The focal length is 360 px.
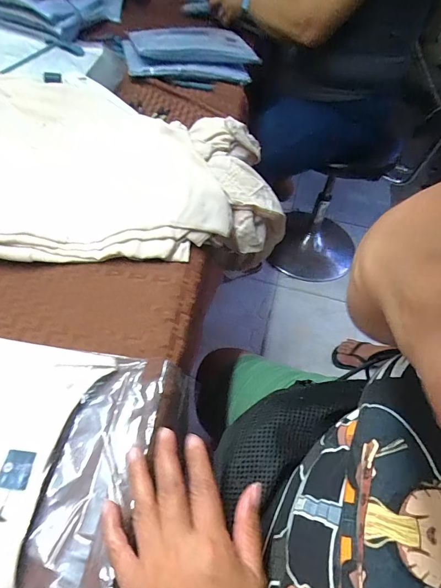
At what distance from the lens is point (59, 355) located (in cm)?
31.9

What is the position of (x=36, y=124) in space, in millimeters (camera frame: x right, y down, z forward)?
(-270, -248, 528)

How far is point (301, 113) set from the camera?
3.304 ft

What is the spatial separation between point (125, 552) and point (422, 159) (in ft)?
3.855

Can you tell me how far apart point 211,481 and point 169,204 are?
11.89 inches

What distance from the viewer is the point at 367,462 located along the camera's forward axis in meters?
0.185

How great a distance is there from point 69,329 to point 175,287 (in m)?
0.113

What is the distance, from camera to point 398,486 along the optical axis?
0.167 metres

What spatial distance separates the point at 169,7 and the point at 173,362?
3.837ft

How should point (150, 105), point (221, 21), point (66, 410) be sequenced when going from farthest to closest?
point (221, 21) → point (150, 105) → point (66, 410)

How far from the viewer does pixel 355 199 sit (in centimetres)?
144.5

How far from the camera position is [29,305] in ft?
1.209

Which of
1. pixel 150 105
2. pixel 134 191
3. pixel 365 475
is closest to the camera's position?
pixel 365 475

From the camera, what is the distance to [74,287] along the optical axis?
1.265 feet

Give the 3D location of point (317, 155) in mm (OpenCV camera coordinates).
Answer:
(315, -447, 1164)

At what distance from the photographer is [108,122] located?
20.95 inches

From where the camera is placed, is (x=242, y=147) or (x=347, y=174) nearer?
(x=242, y=147)

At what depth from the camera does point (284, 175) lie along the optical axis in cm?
135.8

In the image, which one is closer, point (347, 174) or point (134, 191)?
point (134, 191)

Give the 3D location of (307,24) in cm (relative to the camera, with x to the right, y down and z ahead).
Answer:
(19.1, -58.8, 78.6)

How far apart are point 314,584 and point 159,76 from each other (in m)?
0.828

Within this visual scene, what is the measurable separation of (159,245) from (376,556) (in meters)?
0.324

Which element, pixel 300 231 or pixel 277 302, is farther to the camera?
pixel 300 231
